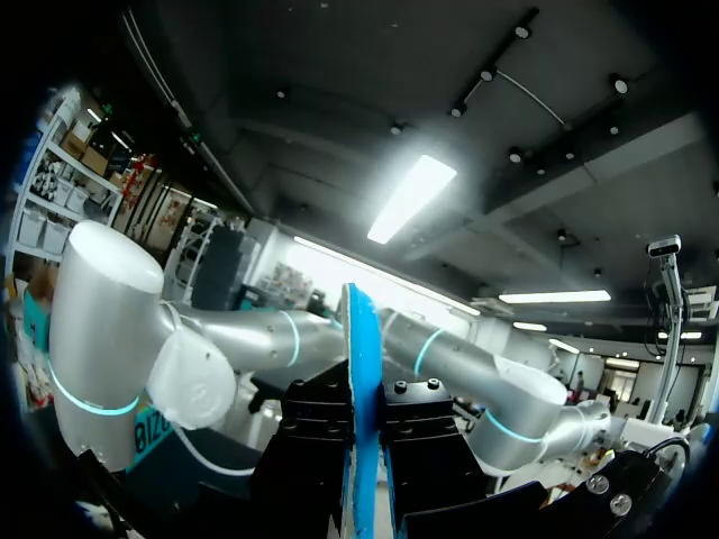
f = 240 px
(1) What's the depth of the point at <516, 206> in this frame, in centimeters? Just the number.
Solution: 192.6
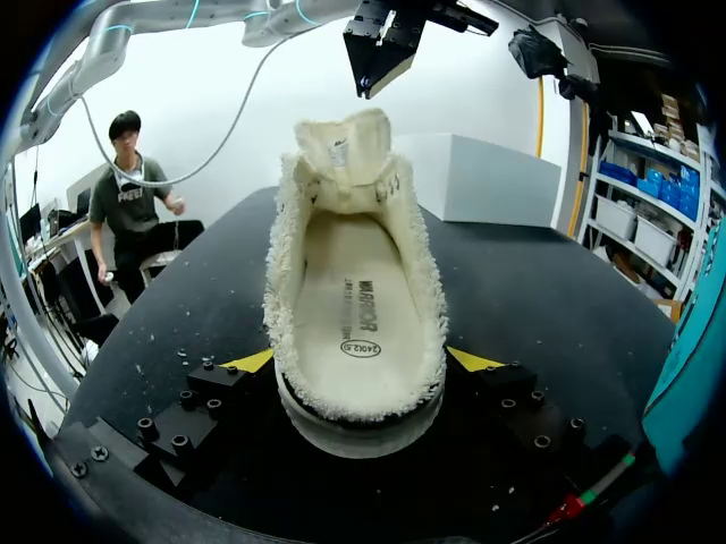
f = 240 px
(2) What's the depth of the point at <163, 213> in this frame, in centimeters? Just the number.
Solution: 127.4
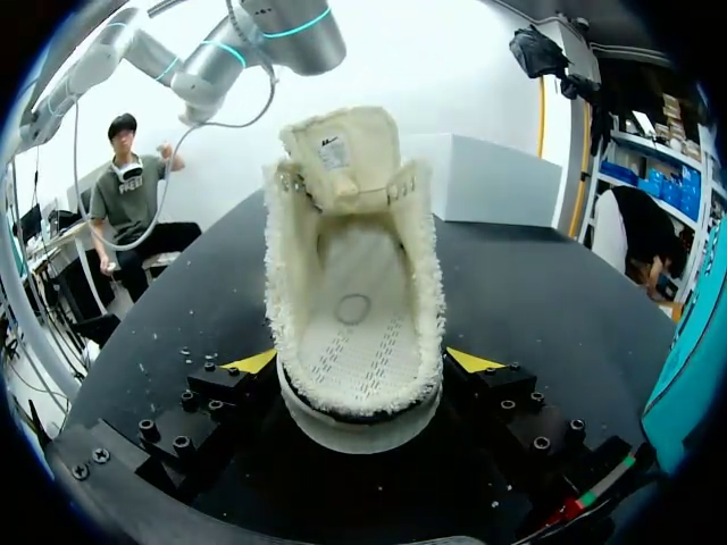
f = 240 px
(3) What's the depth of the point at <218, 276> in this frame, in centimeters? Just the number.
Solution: 20.1
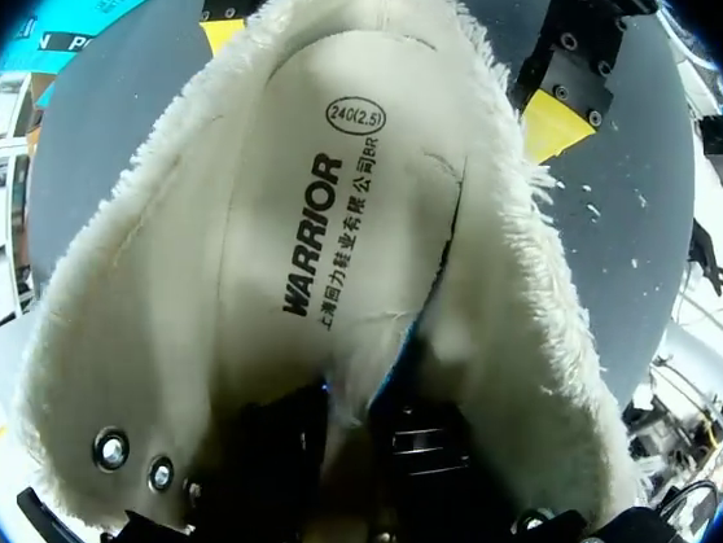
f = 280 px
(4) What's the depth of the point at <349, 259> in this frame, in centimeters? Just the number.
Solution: 8.1
